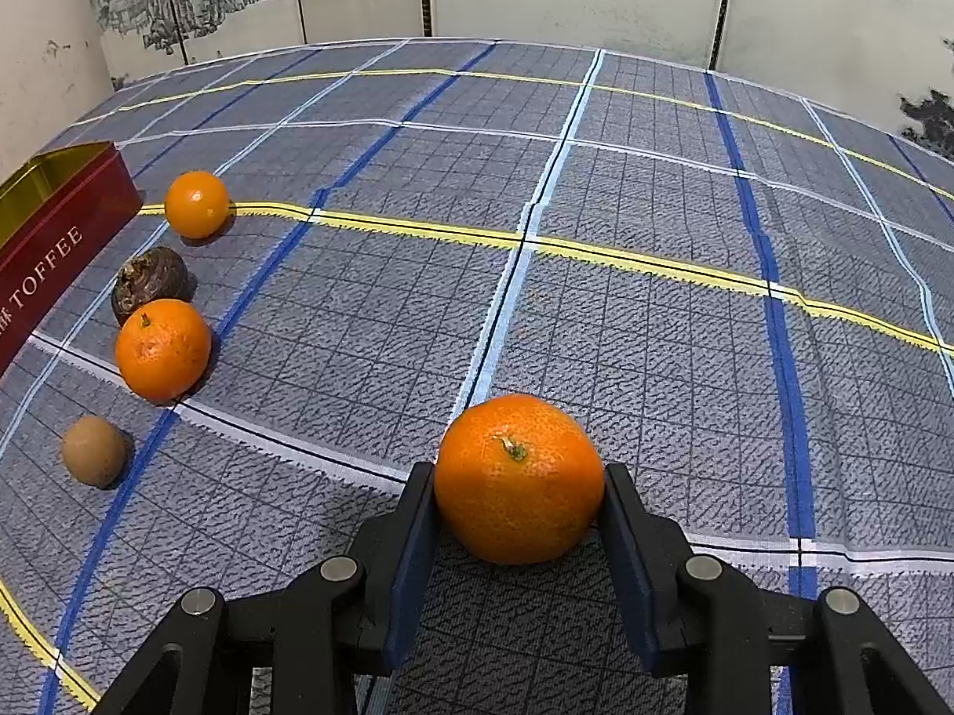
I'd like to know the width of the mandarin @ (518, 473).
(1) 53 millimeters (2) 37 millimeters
2
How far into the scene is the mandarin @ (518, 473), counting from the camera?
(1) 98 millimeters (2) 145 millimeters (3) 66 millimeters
1
